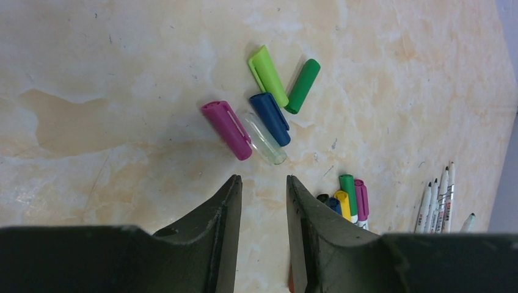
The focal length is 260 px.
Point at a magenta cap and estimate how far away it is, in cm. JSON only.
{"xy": [218, 112], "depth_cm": 15.2}
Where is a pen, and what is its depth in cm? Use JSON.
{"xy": [443, 189], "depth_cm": 38.8}
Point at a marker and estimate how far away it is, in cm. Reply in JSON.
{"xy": [425, 204], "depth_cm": 35.4}
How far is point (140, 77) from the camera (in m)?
0.135
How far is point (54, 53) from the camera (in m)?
0.114
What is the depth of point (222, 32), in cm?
16.0
